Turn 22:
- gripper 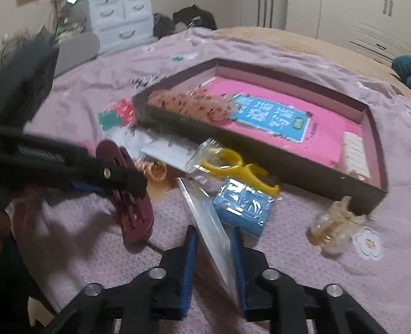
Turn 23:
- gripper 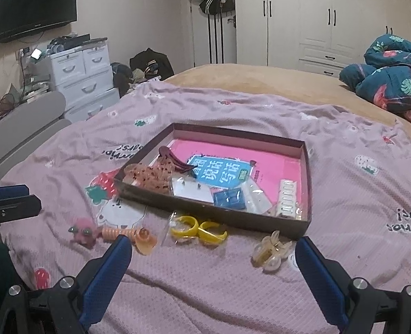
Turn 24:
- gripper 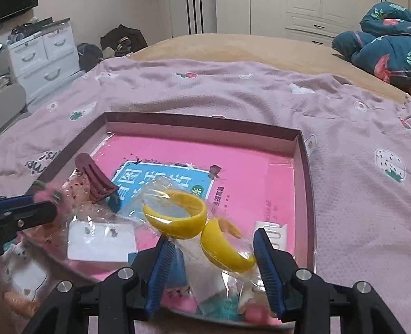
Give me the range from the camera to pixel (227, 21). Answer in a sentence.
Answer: I'd say 207.7 centimeters.
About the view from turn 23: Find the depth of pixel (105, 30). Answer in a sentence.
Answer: It's about 164.4 centimeters away.
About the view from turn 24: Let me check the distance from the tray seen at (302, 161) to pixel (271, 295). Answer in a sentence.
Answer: My estimate is 18.1 centimeters.
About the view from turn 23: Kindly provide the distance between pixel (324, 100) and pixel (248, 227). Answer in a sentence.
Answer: I'd say 81.7 centimeters.
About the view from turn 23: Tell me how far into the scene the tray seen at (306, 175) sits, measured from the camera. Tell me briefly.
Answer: Estimated at 33.3 centimeters.
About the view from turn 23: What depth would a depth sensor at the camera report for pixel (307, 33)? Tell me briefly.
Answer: 197.6 centimeters, roughly.
